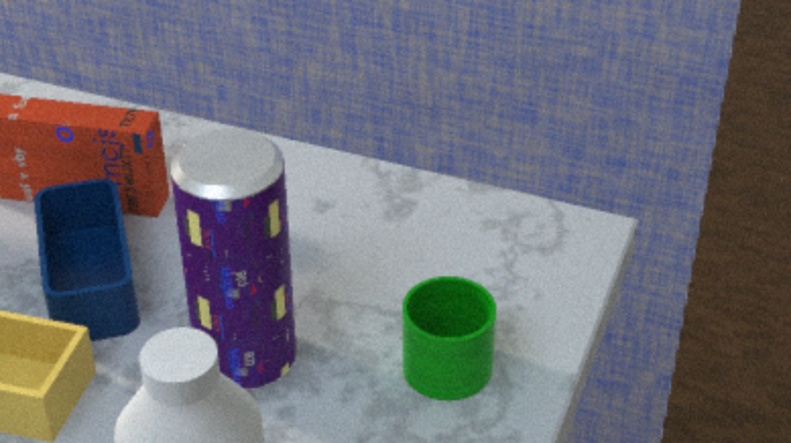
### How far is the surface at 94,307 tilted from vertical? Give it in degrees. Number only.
0

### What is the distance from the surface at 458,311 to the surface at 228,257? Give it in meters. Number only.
0.140

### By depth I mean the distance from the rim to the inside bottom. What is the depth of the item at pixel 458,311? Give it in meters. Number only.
0.040

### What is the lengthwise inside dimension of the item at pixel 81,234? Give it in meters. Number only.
0.089

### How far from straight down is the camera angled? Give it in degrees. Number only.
50

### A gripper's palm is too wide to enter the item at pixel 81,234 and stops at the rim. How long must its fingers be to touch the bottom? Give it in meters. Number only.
0.032

